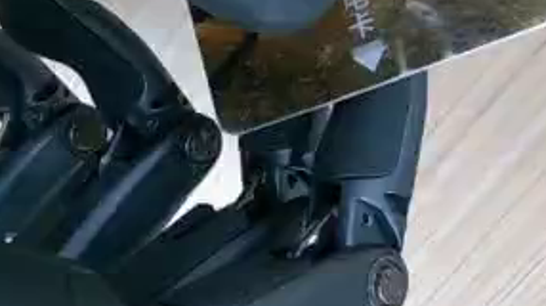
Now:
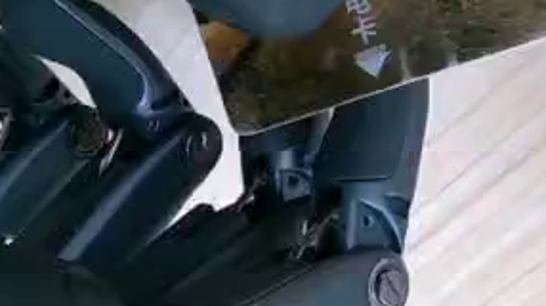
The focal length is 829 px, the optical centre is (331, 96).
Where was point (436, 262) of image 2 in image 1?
[435, 206]
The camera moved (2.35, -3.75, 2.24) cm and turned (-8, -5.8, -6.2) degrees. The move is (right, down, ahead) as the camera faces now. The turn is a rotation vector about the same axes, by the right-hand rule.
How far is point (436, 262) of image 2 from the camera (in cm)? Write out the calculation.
Same point in image 1: (435, 206)
Lens distortion: small
Without the rotation = (435, 206) rotated by (8, 5.8, 6.2) degrees = (514, 106)
Shift in y = 106 - 262 = -156 px
Pixels from centre = 106 - 96 = 10 px
Depth = (focal length * move down - pixels from centre * move ahead) / shift = (829 * (-3.75) - 10 * 2.24) / (-156) = (-3108.75 - 22.4) / (-156) = -3131.15 / (-156) = 20.1 cm
